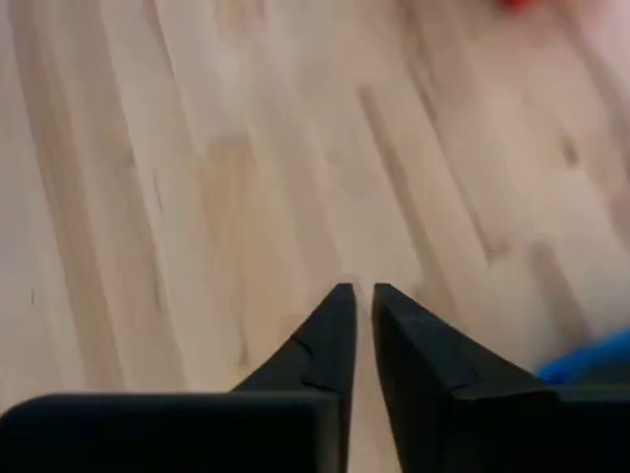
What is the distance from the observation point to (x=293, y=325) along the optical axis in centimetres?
29.4

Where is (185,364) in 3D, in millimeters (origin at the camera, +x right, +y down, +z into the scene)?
(-89, 88, 298)

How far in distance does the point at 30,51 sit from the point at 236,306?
0.923ft

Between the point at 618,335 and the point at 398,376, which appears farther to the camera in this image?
the point at 618,335

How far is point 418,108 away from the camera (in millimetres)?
313

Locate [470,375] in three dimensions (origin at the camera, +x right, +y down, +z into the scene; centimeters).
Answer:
(2.3, 2.0, 6.1)

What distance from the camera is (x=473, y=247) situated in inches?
11.39

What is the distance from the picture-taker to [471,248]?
0.289 metres

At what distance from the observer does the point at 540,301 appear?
0.277 m

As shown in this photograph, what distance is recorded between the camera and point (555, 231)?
11.19 inches

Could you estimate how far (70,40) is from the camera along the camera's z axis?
1.180 ft

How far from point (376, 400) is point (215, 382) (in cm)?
10.9

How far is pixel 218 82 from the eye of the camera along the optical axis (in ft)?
1.103

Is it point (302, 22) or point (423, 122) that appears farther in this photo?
point (302, 22)

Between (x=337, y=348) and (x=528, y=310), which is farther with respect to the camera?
(x=528, y=310)

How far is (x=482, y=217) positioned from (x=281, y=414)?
0.934 ft

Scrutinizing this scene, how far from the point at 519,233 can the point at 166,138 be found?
0.269 m

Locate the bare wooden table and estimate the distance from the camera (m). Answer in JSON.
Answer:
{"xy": [175, 197], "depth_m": 0.323}
